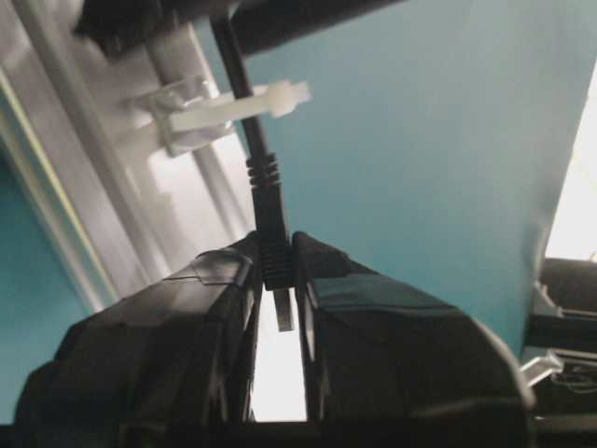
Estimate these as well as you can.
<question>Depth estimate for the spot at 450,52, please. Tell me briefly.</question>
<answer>About 31.6 centimetres.</answer>
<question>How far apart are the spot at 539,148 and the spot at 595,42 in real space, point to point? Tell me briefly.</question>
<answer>approx 12.7 centimetres</answer>
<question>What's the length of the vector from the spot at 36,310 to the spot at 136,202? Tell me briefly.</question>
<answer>It comes to 4.5 centimetres.</answer>
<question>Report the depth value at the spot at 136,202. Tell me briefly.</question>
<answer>Maybe 16.7 centimetres.</answer>
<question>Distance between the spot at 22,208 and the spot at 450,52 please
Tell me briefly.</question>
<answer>Just about 23.4 centimetres.</answer>
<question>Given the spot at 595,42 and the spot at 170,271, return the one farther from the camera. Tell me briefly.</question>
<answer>That's the spot at 595,42.</answer>
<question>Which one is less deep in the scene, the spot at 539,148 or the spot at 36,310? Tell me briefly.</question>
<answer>The spot at 36,310 is closer.</answer>
